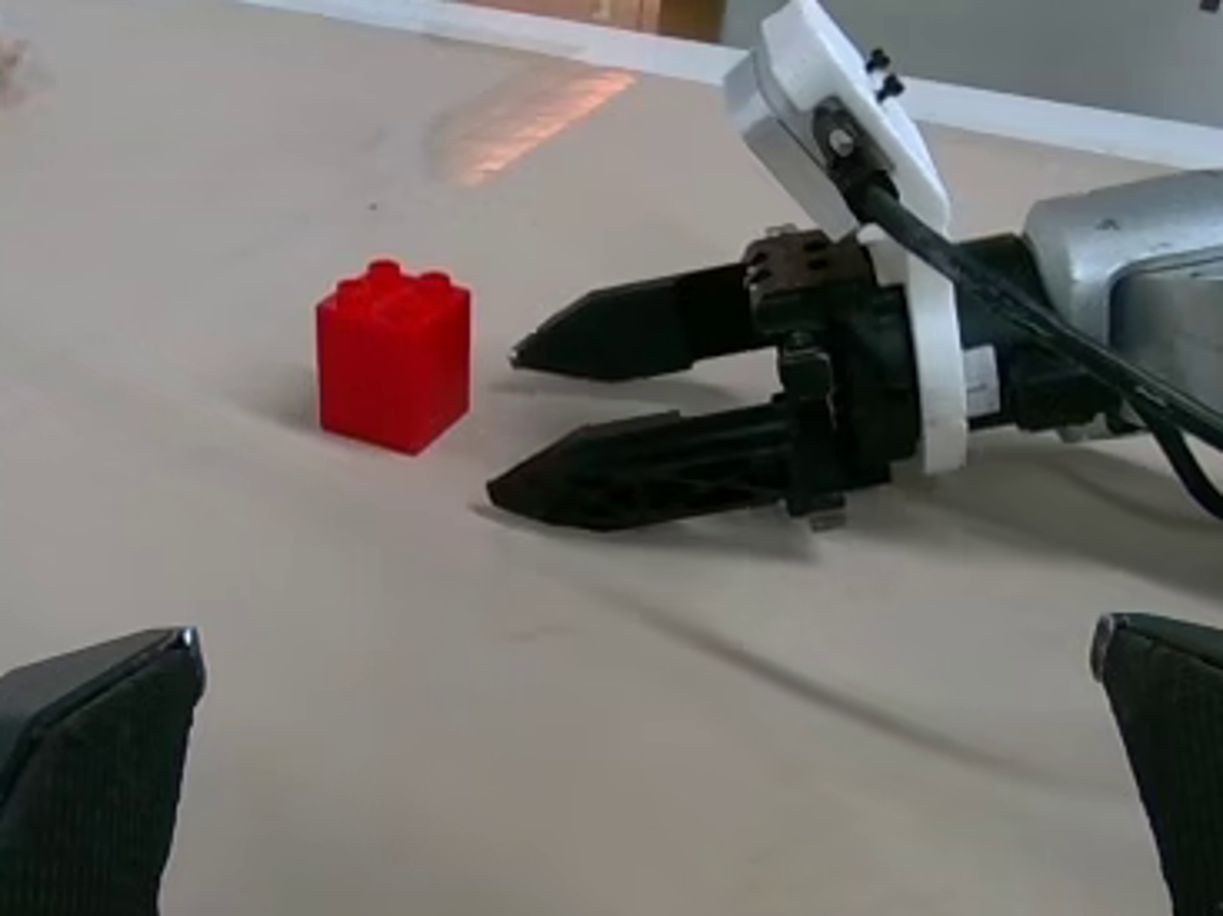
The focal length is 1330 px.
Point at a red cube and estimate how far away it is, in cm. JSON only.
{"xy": [391, 331], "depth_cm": 32.5}
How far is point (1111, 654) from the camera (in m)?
0.099
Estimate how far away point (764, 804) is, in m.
0.248
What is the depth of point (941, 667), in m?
0.283
